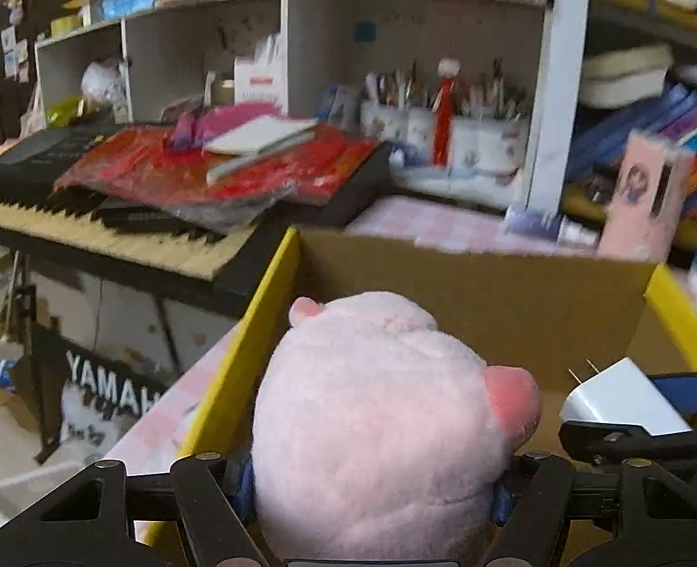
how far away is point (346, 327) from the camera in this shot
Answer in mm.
124 millimeters
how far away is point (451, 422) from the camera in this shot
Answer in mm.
92 millimeters
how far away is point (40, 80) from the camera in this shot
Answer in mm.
928 millimeters
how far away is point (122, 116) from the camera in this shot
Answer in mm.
924 millimeters
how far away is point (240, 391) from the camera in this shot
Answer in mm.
176 millimeters
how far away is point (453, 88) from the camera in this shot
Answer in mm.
533 millimeters
